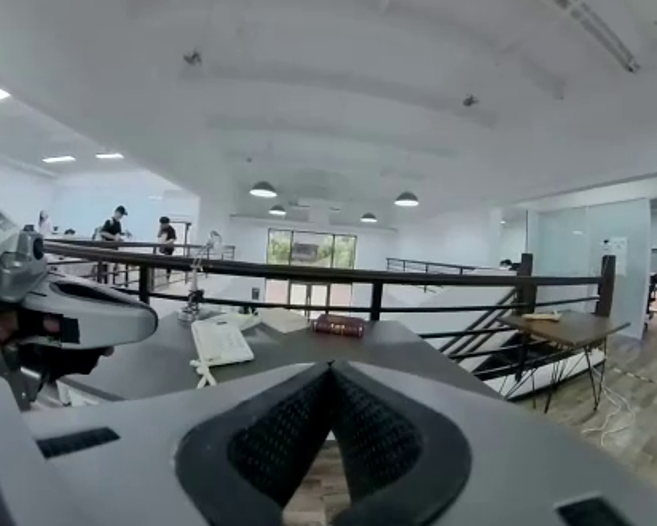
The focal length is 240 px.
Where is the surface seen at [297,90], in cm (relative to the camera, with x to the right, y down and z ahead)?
(-51.2, -278.1, 331.3)

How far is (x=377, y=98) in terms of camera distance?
3387 mm

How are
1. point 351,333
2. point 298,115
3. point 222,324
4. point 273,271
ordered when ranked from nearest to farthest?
point 222,324 < point 351,333 < point 273,271 < point 298,115

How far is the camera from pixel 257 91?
3327 millimetres

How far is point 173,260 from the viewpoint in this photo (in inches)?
49.04

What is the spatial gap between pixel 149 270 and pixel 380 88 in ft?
12.526

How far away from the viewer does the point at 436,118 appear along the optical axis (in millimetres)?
3705

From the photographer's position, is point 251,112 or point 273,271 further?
point 251,112

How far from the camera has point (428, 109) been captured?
3472 mm

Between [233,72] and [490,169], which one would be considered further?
[490,169]

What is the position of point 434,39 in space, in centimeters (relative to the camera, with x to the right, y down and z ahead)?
(124.4, -259.6, 199.7)

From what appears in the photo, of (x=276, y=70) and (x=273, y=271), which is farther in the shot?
(x=276, y=70)

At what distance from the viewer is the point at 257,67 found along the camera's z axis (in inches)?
108.50

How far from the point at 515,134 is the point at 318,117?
363.6cm

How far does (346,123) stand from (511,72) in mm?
2965

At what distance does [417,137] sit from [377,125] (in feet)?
3.100

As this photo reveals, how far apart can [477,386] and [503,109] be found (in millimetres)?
4476

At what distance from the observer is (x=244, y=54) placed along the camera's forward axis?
8.156 feet

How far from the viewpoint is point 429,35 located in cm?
196.9

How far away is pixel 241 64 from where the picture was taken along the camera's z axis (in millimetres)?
2657

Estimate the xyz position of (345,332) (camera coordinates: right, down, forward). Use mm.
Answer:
(74, 309, 1054)

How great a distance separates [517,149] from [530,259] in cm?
189.6

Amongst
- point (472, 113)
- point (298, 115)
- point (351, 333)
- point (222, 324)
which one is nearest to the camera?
point (222, 324)
